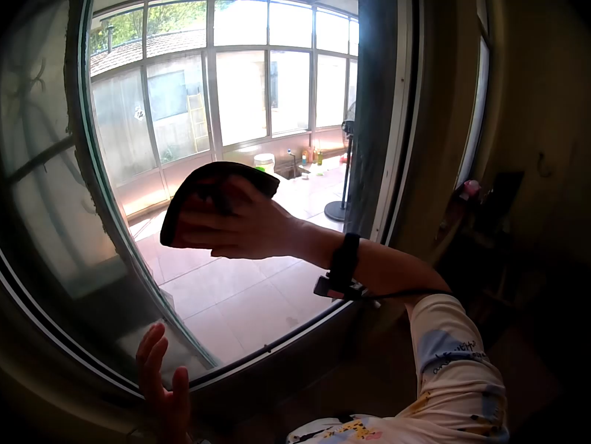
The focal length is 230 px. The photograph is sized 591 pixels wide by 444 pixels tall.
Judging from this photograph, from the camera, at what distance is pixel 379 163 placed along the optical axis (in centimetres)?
60.6

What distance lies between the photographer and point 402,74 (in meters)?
0.415

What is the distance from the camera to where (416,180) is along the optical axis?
492mm

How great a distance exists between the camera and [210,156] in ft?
10.663

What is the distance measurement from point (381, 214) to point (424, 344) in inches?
19.43

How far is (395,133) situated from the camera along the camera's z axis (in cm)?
49.9

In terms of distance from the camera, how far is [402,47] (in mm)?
374

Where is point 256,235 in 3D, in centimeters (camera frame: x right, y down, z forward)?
(-5.0, 1.8, 29.4)

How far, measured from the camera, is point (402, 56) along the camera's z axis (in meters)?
0.391

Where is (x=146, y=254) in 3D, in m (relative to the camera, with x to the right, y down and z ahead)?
(-1.596, 0.338, 2.047)

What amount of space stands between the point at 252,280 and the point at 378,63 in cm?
177.5

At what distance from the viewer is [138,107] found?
14.145 feet

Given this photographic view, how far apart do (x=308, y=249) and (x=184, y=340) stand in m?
0.565

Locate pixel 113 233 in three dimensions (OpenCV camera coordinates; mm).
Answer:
(-360, 21, 342)

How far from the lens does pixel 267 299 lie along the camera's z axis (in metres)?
1.699

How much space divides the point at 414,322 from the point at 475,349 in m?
0.096
